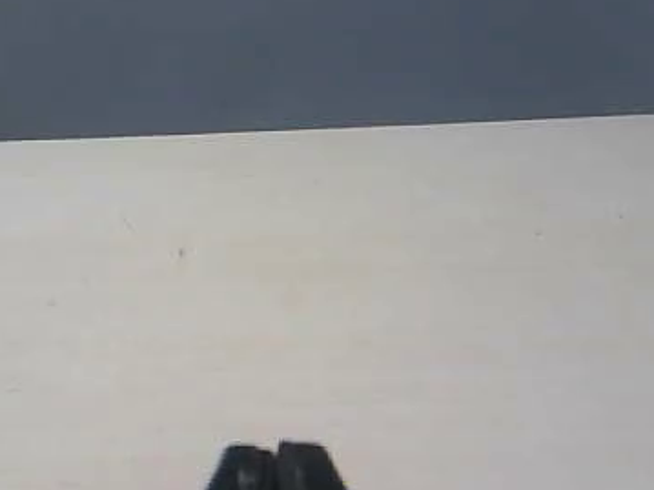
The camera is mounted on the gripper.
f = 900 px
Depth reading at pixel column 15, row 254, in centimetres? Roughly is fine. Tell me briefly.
Estimated at 50 centimeters.
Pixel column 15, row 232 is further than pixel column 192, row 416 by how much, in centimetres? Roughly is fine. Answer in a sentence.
It's 14 centimeters farther away.
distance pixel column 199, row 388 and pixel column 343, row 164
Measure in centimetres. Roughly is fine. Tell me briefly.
23 centimeters or so.
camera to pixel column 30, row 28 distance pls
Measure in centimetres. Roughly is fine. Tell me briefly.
86 centimeters.
